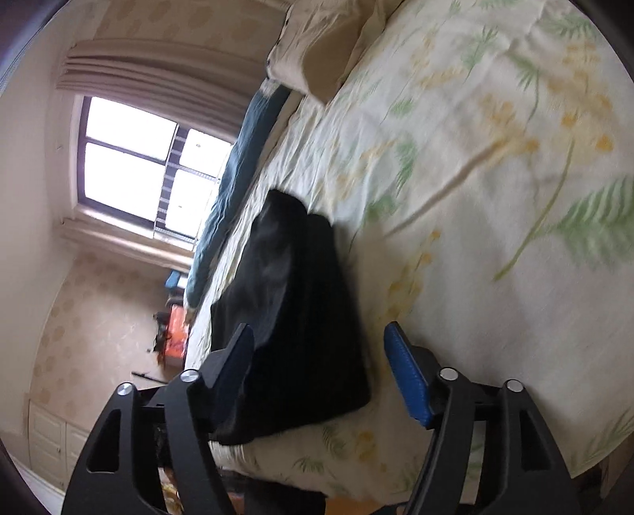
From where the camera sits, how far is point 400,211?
134 millimetres

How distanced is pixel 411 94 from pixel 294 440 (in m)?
0.296

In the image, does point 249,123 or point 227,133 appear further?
point 227,133

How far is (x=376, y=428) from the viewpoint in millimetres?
107

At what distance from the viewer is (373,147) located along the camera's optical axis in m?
0.178

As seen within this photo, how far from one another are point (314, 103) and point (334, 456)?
1.845 ft

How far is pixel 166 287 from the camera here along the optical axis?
6.609ft

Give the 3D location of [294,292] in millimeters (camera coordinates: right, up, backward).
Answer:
(-15, -17, -143)

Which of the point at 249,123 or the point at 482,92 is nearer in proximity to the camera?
the point at 482,92

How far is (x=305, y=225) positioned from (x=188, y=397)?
135mm

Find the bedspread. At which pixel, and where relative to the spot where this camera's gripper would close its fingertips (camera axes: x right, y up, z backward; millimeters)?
[495, 198], offset (73, 64, 50)

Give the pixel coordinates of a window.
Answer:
(151,174)

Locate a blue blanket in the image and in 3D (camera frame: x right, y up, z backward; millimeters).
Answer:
(234, 186), at (-320, 292, -840)

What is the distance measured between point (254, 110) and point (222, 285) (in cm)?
62.2

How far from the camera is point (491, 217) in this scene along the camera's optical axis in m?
0.081

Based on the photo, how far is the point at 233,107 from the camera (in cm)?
128.1

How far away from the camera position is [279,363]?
0.133m

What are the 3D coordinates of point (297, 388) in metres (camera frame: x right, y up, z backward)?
(-0.013, -0.073, -0.130)

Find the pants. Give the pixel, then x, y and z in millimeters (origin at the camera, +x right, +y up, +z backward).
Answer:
(301, 317), at (-10, -31, -139)

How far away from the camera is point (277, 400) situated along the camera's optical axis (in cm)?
13.1

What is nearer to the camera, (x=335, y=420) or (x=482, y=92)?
(x=482, y=92)
